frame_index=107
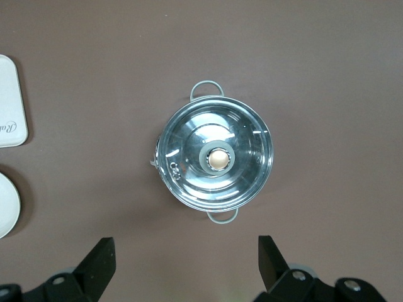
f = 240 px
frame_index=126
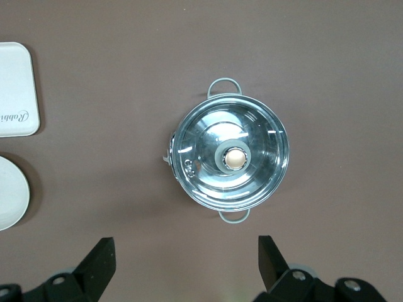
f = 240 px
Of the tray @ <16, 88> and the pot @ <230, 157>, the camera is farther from the tray.
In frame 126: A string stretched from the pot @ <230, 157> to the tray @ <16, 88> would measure 54.8 centimeters.
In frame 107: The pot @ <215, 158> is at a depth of 45.2 centimeters.
